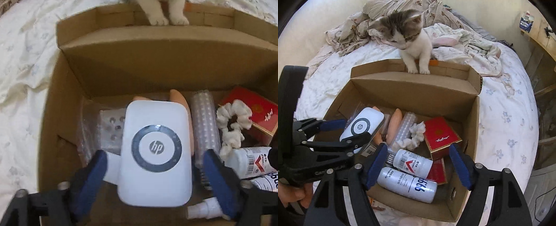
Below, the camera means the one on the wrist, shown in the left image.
Please report the distance between the lens and the spot at pixel 202,48. Tell me briefly. Answer: Roughly 14.6 centimeters.
In this picture, how far from the camera is the open cardboard box located at 175,57? Answer in a sentence. Answer: It's 15.8 centimeters away.
distance camera the red box located at 260,116
Tell me briefly. Answer: About 15.9 centimeters from the camera.
Which of the two, the spot at pixel 82,50 or the spot at pixel 116,200, is further from the camera? Answer in a sentence. Answer: The spot at pixel 116,200 sits farther back.
Which is closer: the spot at pixel 85,77, the spot at pixel 163,42? Answer in a sentence. Answer: The spot at pixel 163,42 is nearer the lens.
what is distance of the spot at pixel 164,128 to the camera
Tell me briefly. Answer: Close to 14.1 centimeters.
Give me the depth of the spot at pixel 275,183. Tell me briefly. Answer: Somewhere near 11.7 centimeters.
How far is the spot at pixel 116,200 away from the red box located at 260,116? Answer in a sentence. Answer: My estimate is 20.2 centimeters.
